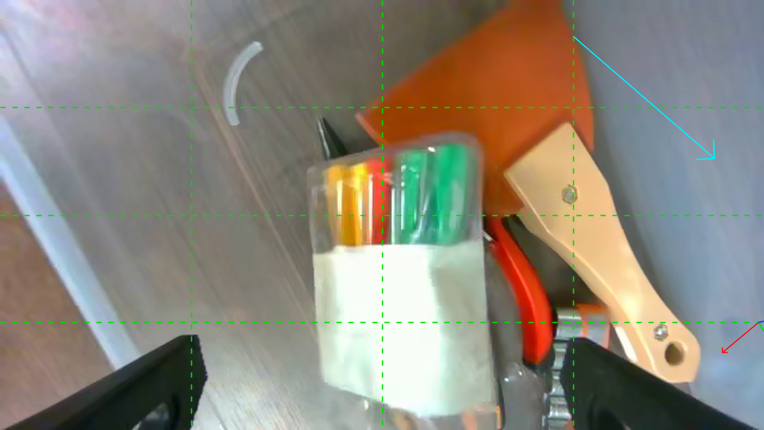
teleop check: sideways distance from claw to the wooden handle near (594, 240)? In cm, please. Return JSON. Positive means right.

{"right_cm": 9.3}

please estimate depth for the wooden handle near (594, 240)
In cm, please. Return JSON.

{"answer_cm": 16.6}

